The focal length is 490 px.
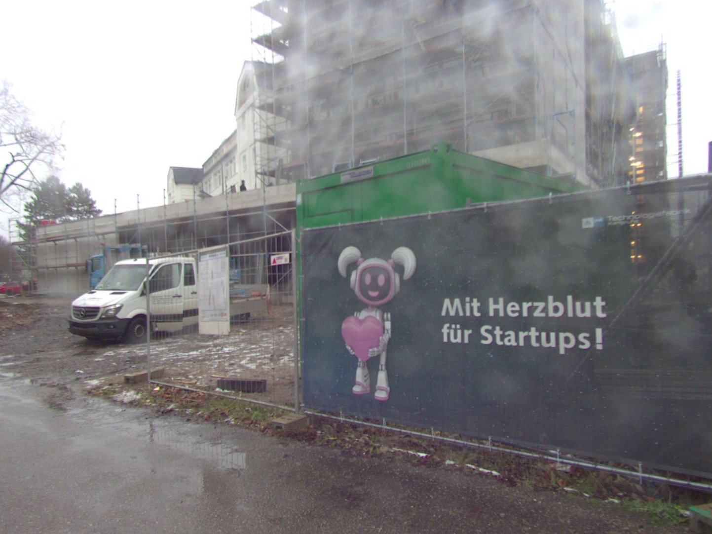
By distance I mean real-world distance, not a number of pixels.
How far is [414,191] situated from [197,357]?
653cm

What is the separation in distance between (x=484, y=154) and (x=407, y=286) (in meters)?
2.36

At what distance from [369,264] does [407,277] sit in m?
0.42

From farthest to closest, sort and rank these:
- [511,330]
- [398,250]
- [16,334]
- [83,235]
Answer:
1. [83,235]
2. [16,334]
3. [398,250]
4. [511,330]

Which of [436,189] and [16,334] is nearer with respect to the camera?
[436,189]

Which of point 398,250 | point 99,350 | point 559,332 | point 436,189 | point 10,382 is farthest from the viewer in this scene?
point 99,350

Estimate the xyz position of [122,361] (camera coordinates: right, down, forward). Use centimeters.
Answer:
(-479, 188, 978)

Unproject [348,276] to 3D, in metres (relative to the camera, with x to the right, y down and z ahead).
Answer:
(-0.07, 0.09, 4.58)

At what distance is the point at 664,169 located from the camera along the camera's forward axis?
2550 inches

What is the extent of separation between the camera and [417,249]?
4.17 m

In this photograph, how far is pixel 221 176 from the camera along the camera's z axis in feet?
227

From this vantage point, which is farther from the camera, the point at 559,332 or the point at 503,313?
the point at 503,313

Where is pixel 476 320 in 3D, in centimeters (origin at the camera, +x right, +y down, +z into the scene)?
(92, 40, 384)

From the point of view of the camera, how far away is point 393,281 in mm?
4319

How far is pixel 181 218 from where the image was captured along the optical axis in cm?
2874

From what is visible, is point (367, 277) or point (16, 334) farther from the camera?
point (16, 334)

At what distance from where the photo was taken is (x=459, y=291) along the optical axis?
13.1 ft

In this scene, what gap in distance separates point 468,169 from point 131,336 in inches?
402

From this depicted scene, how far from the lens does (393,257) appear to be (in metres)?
4.36

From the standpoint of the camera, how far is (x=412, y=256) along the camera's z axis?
4.22 meters

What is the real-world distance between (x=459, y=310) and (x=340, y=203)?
2.77 metres

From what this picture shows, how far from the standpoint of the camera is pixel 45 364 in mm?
9478

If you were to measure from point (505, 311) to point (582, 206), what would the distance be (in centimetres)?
481
